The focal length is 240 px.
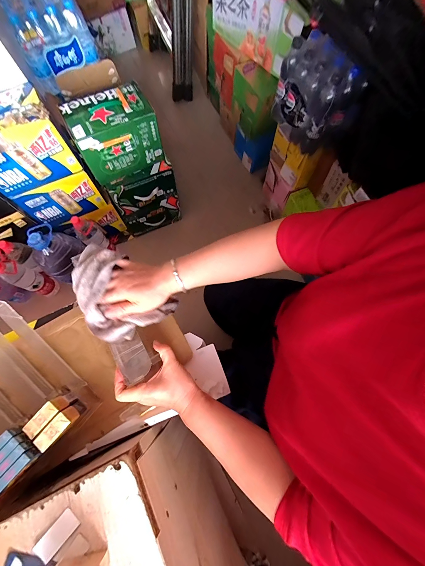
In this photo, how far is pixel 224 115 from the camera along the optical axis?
1.400m

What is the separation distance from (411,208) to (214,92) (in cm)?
175.8

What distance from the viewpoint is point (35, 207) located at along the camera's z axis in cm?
92.1

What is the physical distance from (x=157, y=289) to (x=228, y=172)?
129.5 cm

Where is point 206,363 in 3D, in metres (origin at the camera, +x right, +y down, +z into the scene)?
(-0.013, 0.158, 0.470)

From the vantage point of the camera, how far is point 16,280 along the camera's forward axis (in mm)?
995

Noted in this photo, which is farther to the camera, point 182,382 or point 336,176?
point 336,176

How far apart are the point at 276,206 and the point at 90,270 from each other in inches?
40.28

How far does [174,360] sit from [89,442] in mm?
223

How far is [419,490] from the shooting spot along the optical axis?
0.552 ft

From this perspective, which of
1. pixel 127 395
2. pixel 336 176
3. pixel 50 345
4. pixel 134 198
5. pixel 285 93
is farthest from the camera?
pixel 134 198

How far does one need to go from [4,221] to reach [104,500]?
1017mm

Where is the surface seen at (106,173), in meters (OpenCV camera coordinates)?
(-0.394, -0.409, 0.889)

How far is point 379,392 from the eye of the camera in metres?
0.205

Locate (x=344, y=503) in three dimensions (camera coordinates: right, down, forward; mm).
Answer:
(117, 195, 211)

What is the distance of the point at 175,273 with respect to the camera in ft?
1.309

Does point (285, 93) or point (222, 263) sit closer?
point (222, 263)

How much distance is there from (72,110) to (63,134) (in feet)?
0.481

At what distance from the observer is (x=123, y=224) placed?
1.216m

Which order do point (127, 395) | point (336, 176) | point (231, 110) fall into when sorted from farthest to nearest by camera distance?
point (231, 110) → point (336, 176) → point (127, 395)

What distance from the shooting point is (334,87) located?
64.3 centimetres

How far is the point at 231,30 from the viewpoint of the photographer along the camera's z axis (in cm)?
102.7

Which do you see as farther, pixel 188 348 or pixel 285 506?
pixel 188 348
